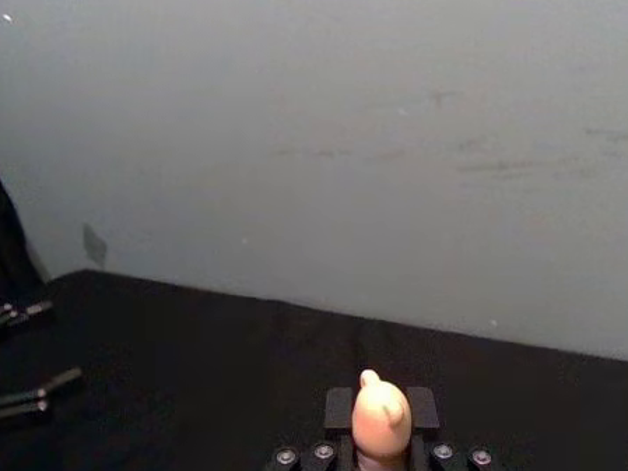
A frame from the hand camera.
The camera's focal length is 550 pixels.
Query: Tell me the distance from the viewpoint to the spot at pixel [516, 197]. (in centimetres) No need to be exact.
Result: ~41 centimetres
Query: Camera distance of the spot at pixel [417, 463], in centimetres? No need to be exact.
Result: ~14 centimetres
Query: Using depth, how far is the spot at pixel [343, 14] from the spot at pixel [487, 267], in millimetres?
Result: ~233 millimetres
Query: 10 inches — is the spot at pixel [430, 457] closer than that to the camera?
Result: Yep
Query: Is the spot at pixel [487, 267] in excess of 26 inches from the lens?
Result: Nope
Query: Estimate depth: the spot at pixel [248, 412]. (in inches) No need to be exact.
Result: ~19 inches
